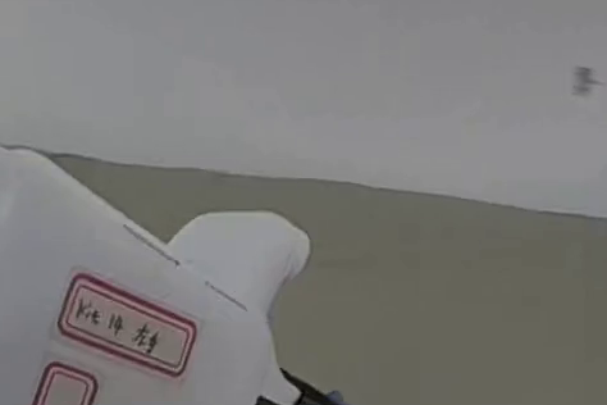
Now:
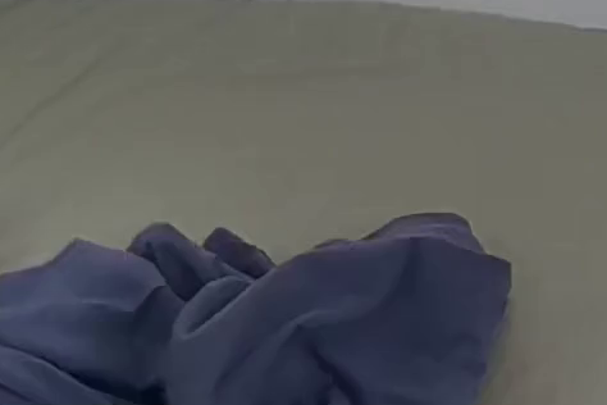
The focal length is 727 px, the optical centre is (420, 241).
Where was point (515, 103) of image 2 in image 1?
[475, 299]
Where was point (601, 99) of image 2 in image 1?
[554, 292]
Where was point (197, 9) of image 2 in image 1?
[168, 185]
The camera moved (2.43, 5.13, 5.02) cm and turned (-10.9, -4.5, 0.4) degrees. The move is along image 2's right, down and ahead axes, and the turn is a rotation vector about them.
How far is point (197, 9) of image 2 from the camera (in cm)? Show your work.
Match in image 1: (168, 185)
Lens distortion: too large to triangulate
Estimated depth ≈ 94.0 cm
